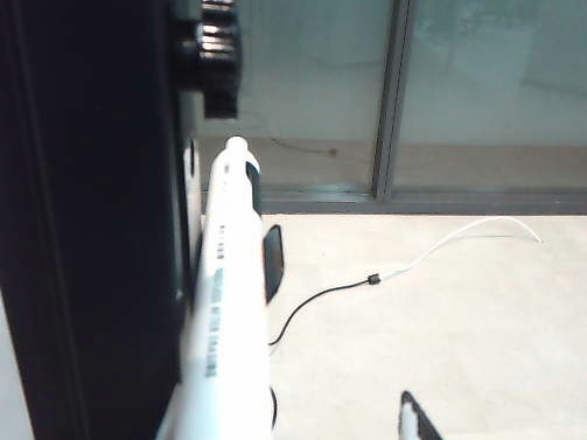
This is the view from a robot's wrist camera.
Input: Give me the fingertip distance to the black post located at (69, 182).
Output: Looks like 5 centimetres.
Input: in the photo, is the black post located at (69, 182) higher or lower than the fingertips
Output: In the photo, the black post located at (69, 182) appears higher than the fingertips.
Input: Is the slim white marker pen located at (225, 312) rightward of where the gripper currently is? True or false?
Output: False
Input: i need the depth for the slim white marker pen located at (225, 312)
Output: I'd estimate 10 centimetres.
